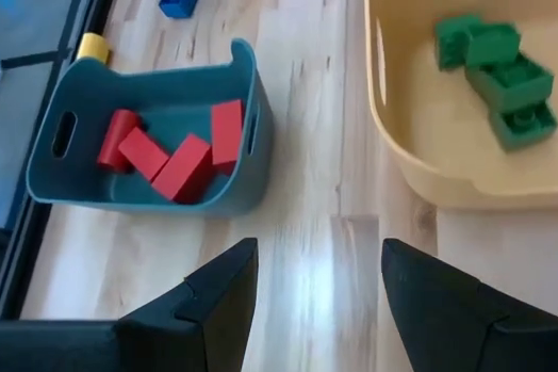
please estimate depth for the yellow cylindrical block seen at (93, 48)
410 mm
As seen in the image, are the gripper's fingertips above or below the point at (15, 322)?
Above
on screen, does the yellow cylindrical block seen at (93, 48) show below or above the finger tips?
Above
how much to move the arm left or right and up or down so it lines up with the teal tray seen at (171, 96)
Left: 134 mm and up: 30 mm
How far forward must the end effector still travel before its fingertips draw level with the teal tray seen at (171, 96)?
270 mm
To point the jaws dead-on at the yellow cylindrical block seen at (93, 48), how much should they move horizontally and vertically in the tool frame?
Left: 250 mm and up: 81 mm
